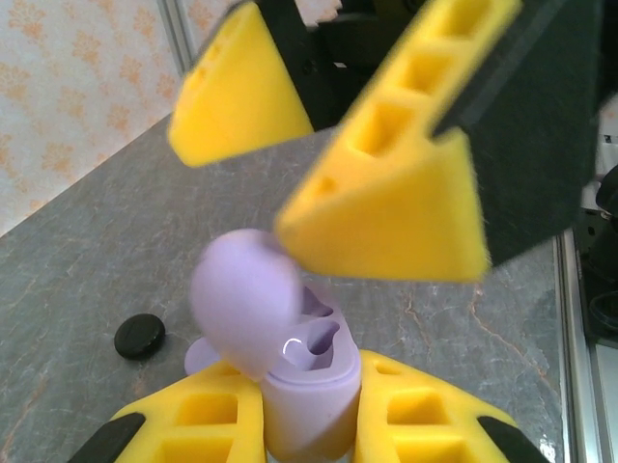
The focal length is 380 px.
To reach the black disc seen at x=140, y=336, the lilac charging case seen at x=309, y=395 would have to move horizontally in the image, toward the left.
Carrying the lilac disc seen at x=198, y=357 to the lilac charging case seen at x=309, y=395 means a horizontal move to the right in the frame.
With the lilac charging case seen at x=309, y=395 as reference, camera depth of the lilac disc seen at x=198, y=357: farther.
